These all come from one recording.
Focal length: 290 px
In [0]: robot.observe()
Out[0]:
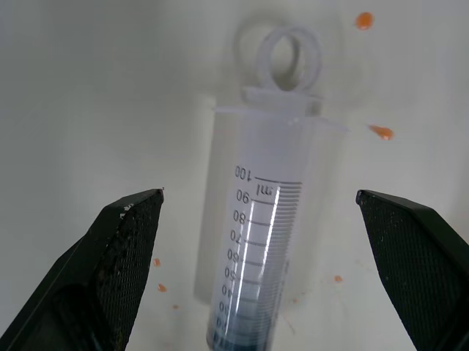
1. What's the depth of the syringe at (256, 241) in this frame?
140 mm.
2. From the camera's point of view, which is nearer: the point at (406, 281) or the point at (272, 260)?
The point at (406, 281).
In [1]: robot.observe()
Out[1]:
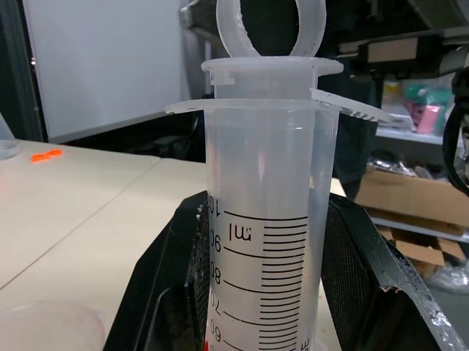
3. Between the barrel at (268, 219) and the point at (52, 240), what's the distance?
377 mm.
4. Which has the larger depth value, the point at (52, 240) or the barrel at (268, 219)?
The point at (52, 240).
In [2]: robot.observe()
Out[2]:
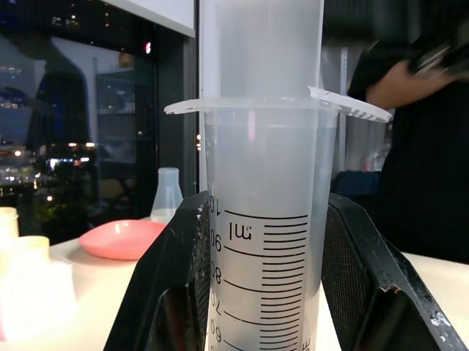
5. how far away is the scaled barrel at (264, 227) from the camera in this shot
75 mm.
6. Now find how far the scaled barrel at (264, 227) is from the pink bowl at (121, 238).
608 mm.
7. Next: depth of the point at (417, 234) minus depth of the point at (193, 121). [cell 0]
-84 mm.
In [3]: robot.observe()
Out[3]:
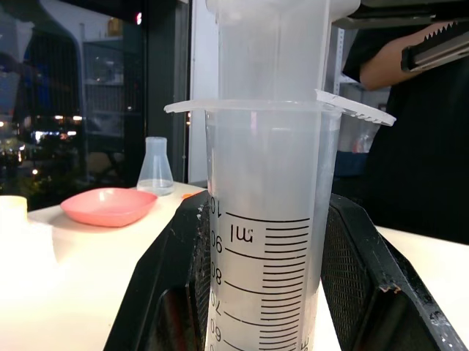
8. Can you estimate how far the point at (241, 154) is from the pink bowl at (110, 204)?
601 mm.
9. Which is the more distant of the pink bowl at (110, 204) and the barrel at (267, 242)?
The pink bowl.
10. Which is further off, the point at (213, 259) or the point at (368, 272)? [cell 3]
The point at (213, 259).
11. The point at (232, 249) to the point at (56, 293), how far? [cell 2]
393 mm.
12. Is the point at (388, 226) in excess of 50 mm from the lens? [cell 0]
Yes.
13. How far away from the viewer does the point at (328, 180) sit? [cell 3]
79 mm.
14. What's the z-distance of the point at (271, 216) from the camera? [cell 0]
137 mm.
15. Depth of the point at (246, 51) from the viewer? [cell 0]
141 mm.
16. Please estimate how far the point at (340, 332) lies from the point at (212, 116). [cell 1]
66 mm.
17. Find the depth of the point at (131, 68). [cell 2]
971 mm.
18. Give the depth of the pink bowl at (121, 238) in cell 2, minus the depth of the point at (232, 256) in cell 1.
536 mm.
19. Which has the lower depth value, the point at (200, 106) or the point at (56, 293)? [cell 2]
The point at (200, 106).
